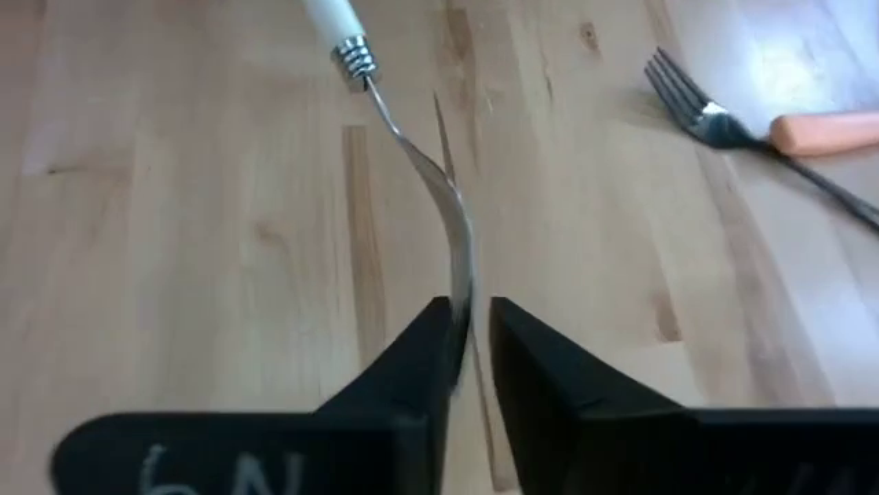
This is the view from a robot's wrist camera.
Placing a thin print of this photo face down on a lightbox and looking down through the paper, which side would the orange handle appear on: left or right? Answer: left
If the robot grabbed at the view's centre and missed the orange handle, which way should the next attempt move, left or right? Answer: right
